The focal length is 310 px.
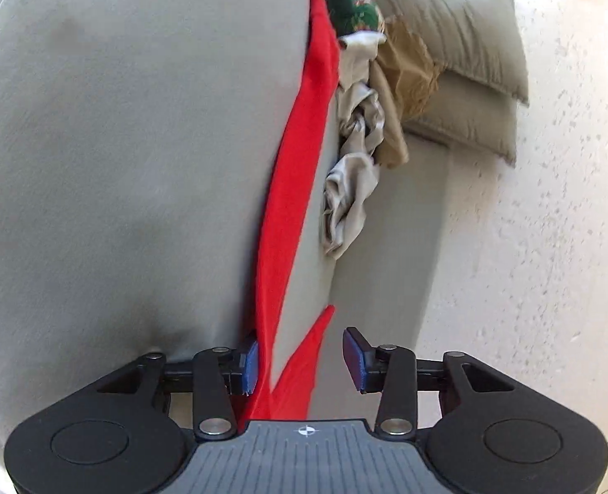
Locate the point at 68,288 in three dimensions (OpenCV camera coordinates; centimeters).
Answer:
(-6.8, 1.1, 6.9)

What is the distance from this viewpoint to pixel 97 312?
7.7 cm

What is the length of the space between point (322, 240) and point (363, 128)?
17.1cm

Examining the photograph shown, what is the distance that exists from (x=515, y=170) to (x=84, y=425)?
37.86 inches

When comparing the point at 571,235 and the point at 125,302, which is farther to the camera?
the point at 571,235

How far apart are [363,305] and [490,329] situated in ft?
1.393

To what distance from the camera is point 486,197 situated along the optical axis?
0.740 metres

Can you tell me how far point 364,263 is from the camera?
0.666 metres

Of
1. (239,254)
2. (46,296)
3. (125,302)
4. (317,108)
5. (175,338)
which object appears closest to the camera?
(46,296)

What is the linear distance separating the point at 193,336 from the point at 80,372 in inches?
2.11

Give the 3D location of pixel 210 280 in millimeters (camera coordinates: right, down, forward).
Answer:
(-40, 14, 126)

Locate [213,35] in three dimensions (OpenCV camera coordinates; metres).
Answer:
(-0.034, -0.081, 0.094)

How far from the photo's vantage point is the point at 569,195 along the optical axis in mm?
658

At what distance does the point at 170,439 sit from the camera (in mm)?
51

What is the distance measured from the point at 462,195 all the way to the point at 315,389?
0.636 m

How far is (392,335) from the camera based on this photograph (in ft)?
2.297

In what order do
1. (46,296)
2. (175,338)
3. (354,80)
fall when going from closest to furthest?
(46,296) → (175,338) → (354,80)

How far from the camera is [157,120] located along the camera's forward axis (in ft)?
0.271

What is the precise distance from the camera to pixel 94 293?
76mm

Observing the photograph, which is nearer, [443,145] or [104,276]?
[104,276]

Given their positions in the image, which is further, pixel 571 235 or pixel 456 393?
pixel 571 235

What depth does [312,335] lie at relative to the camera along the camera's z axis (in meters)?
0.522

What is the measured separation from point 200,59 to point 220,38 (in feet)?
0.053
